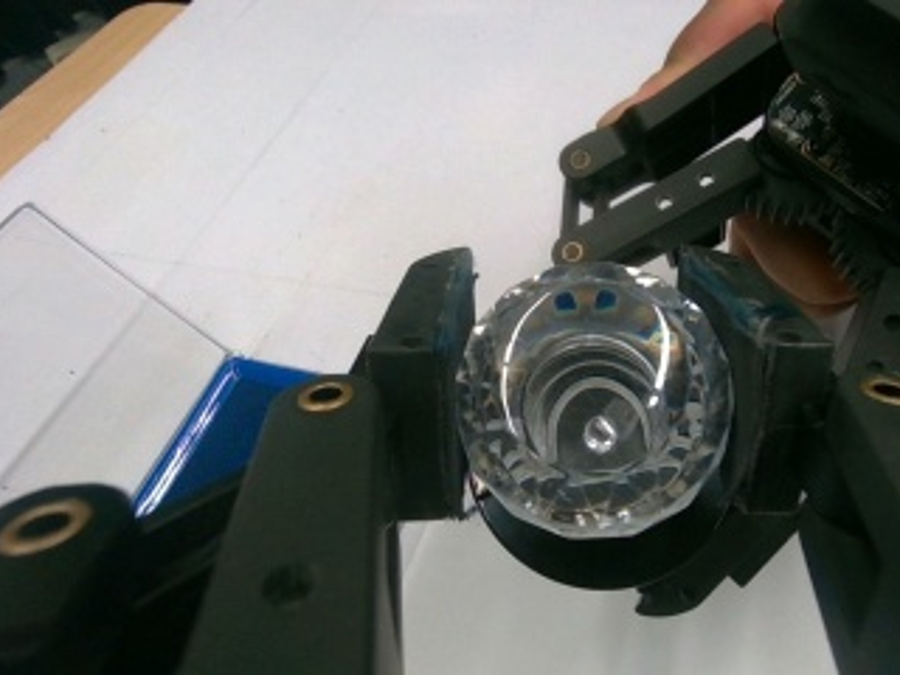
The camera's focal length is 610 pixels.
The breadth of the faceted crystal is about 3.9 centimeters.
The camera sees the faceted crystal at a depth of 9.2 centimeters.
